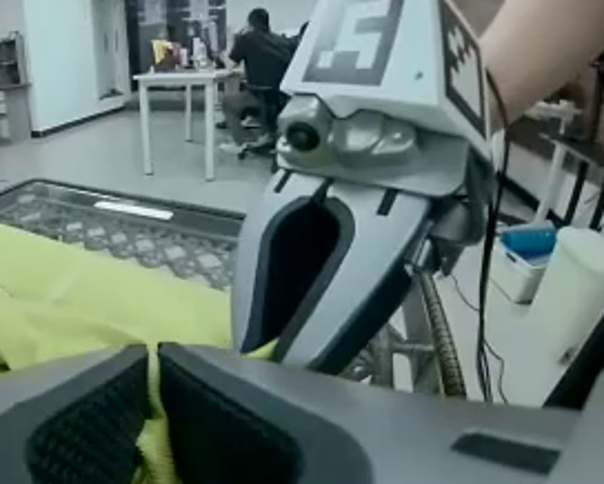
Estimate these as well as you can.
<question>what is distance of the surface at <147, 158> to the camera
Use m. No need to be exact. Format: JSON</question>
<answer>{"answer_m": 2.17}</answer>
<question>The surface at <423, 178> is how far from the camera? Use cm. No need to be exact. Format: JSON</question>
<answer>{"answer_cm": 14}</answer>
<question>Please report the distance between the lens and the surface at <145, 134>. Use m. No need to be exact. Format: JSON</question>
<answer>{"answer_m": 2.08}</answer>
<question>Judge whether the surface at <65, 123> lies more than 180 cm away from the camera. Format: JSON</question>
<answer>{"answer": true}</answer>
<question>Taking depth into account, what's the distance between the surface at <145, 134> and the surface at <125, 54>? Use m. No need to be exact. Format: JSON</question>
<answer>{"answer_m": 3.64}</answer>
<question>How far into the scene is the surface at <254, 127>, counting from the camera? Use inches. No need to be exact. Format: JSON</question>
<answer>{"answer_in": 111}</answer>
